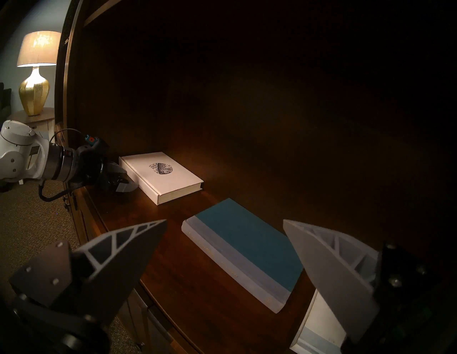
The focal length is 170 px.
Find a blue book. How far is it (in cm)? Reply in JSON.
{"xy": [256, 255], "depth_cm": 32.7}
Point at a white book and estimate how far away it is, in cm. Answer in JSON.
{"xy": [161, 177], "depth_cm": 48.6}
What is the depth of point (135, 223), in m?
0.359
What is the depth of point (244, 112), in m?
0.401
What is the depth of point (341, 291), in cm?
6.3
